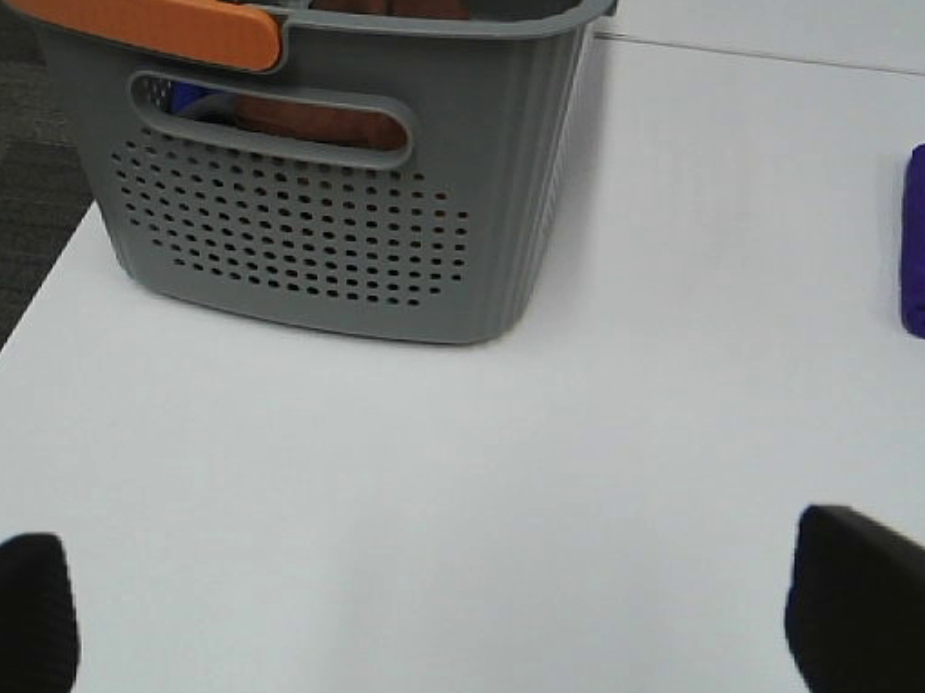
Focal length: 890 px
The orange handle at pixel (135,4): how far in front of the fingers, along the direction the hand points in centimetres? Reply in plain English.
25.1 cm.
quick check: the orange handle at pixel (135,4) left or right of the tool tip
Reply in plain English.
I'm going with left.
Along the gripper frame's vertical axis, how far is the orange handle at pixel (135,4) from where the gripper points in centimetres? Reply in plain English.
Around 7.2 cm up, I think.
